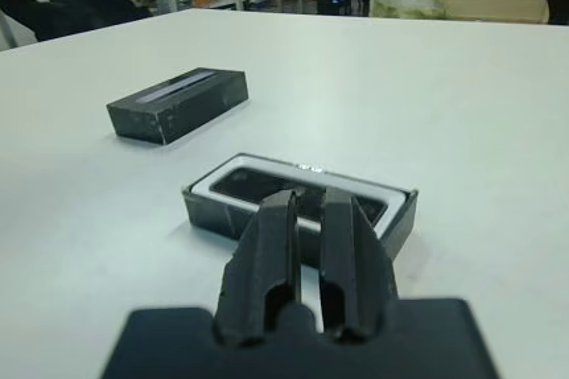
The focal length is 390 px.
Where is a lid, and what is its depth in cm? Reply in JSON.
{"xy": [178, 102], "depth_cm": 29.9}
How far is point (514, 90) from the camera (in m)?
0.34
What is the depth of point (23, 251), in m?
0.20
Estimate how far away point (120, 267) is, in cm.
18.2
